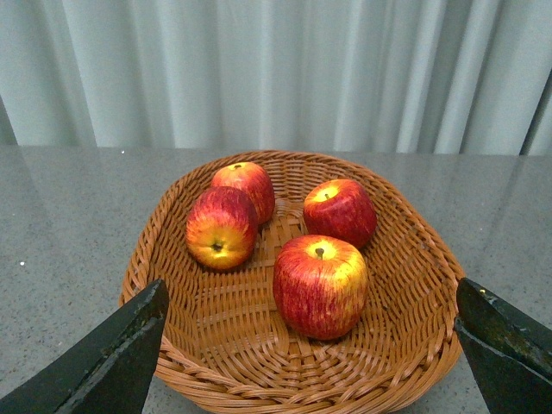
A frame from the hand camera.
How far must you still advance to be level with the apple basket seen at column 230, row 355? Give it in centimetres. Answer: In the gripper's forward direction, the gap from the tips to the apple basket seen at column 230, row 355 measures 8.1 cm.
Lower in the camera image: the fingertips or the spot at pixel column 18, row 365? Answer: In the camera image, the spot at pixel column 18, row 365 appears lower than the fingertips.
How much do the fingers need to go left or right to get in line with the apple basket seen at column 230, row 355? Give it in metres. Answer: The horizontal offset in the image from the tool tip to the apple basket seen at column 230, row 355 is 0.040 m to the left.
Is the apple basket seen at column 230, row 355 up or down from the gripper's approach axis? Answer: In the gripper frame, the vertical direction toward the apple basket seen at column 230, row 355 is down.
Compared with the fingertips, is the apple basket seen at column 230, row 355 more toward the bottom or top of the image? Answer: The apple basket seen at column 230, row 355 is nearer the bottom of the image than the fingertips.
